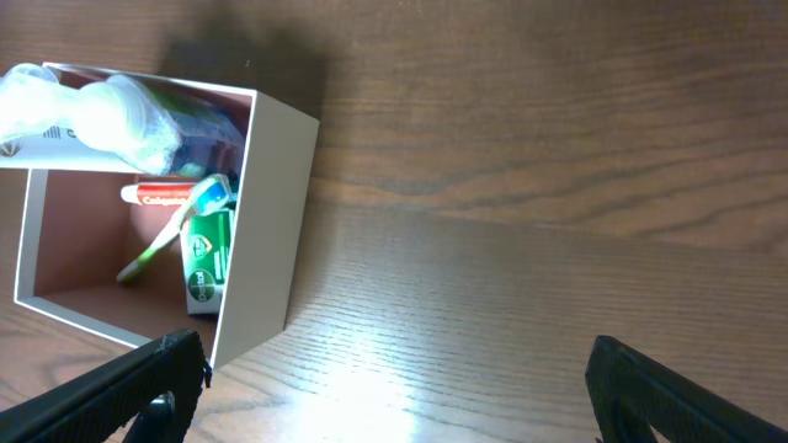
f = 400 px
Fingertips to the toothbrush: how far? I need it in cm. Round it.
26
